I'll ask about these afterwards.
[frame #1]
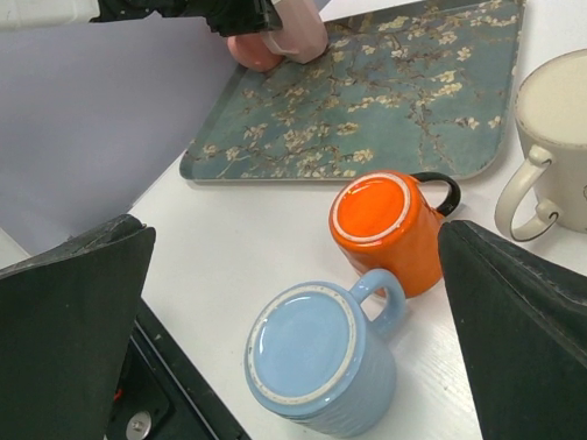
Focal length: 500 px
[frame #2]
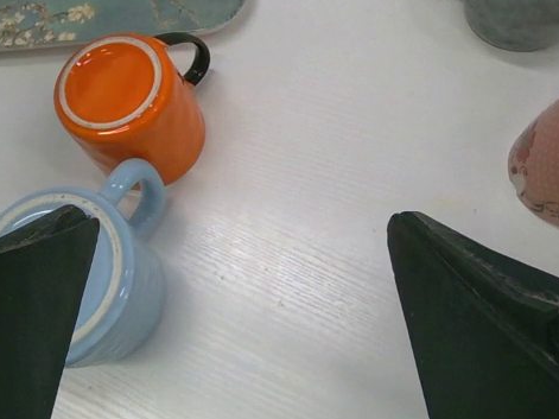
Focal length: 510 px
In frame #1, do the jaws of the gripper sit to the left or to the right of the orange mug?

left

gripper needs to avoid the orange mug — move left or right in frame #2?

right

